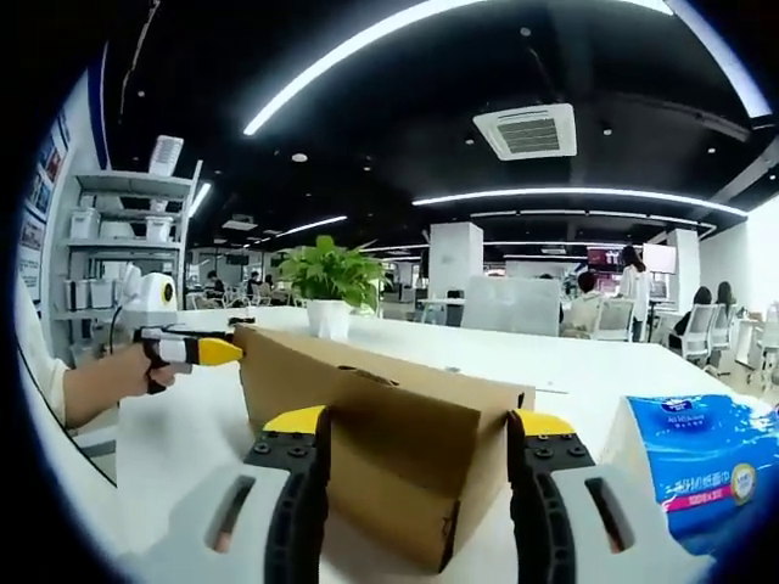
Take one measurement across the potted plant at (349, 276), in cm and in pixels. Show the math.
Actual span ≈ 26.1 cm
Opposite edges: (307, 299), (378, 261)
Apparent span = √((378 − 307)² + (299 − 261)²) = 81 px
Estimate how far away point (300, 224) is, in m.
5.339
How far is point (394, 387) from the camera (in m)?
0.104
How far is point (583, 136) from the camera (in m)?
1.964
